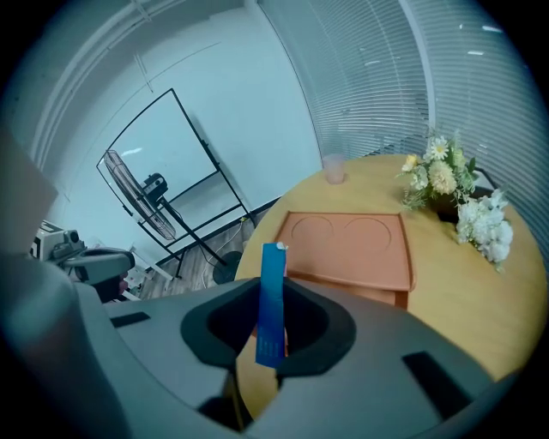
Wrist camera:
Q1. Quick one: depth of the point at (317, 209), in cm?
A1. 39.7

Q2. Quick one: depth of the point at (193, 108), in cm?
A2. 105.6

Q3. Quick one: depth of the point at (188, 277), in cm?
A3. 153.7

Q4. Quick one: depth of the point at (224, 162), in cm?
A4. 149.6

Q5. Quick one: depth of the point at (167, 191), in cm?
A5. 118.9

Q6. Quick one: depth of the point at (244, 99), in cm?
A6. 114.6

